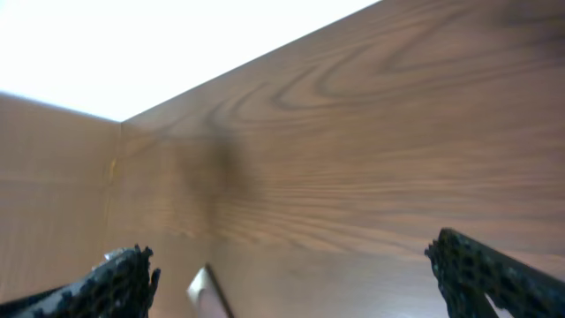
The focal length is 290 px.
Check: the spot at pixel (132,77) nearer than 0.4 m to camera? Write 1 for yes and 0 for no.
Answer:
0
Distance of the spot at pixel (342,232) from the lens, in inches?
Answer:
roughly 15.2 in
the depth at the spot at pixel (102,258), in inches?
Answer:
roughly 35.1 in
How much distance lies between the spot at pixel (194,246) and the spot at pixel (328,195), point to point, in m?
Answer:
roughly 0.333 m
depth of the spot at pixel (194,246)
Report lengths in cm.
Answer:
roughly 59.2 cm
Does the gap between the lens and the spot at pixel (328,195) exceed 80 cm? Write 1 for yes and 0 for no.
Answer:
0
